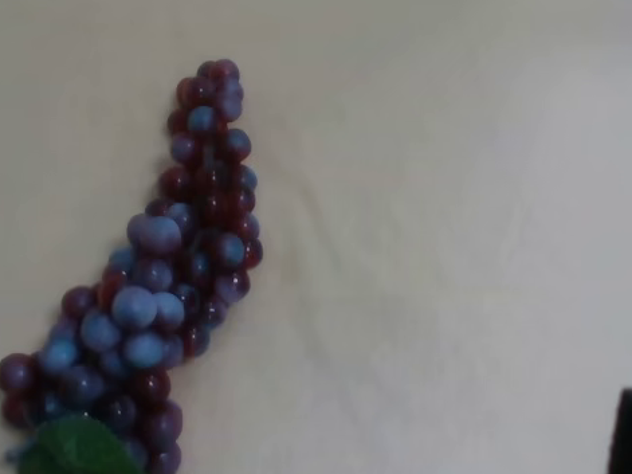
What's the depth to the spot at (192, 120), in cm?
Close to 46.0 centimetres.
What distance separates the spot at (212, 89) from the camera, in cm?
That's 47.5 centimetres.
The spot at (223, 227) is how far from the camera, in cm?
Its depth is about 41.7 centimetres.
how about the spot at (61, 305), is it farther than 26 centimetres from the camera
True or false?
True
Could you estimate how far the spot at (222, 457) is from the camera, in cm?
Its depth is about 37.4 centimetres.
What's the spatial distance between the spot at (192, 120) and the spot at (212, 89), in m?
Around 0.026 metres, point to point.
